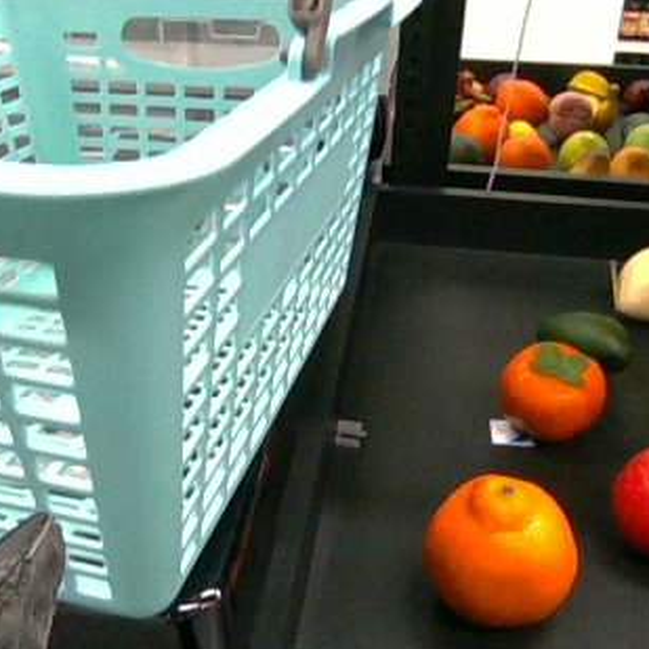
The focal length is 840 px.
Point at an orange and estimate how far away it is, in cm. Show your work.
Location: (500, 551)
Opposite edges: (446, 498), (556, 608)
Apparent size = √((556 - 446)² + (608 - 498)²) = 156 px
Actual size ≈ 8.9 cm
Distance from the camera = focal length × actual size / apparent size = 840 × 8.9 / 156 = 47.9 cm
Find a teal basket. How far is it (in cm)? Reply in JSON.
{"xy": [1, 248], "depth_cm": 20.7}
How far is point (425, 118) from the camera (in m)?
1.094
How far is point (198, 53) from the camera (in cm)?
53.1
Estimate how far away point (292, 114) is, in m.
0.271
